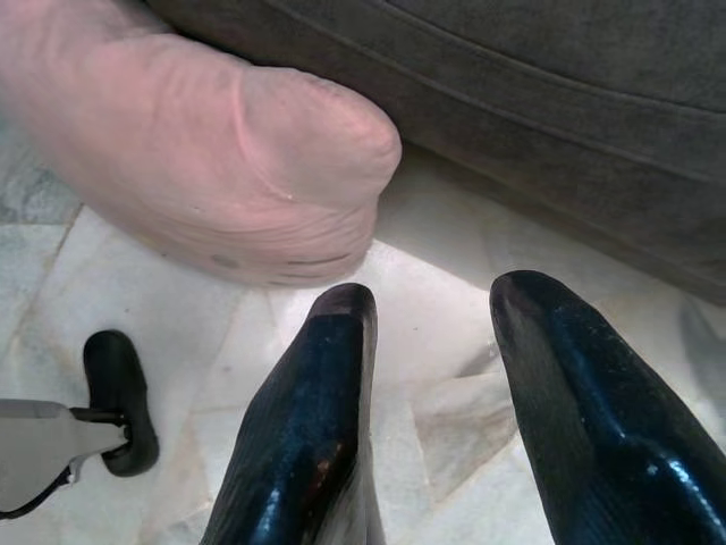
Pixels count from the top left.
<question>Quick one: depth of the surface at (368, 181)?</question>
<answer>Its depth is about 36.2 centimeters.</answer>
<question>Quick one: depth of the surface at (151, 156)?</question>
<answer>Its depth is about 37.7 centimeters.</answer>
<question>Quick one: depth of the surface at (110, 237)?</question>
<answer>Its depth is about 63.8 centimeters.</answer>
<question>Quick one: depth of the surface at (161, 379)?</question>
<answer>Its depth is about 62.8 centimeters.</answer>
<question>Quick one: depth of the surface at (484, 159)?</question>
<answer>Its depth is about 34.0 centimeters.</answer>
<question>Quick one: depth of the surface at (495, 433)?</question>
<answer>Its depth is about 64.4 centimeters.</answer>
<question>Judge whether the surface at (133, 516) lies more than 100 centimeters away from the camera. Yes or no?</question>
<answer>No.</answer>
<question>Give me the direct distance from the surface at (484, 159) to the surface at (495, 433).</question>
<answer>Around 44.7 centimeters.</answer>
